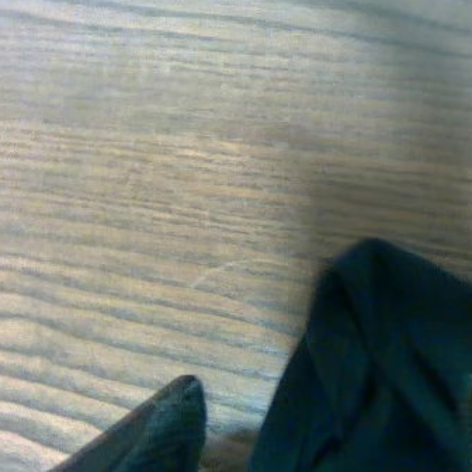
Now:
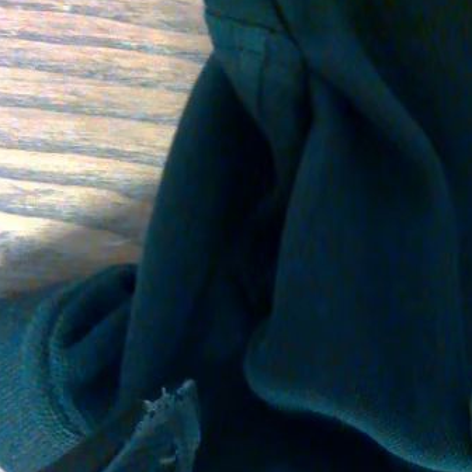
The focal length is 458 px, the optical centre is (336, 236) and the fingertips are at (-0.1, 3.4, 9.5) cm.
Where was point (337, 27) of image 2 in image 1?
[398, 338]
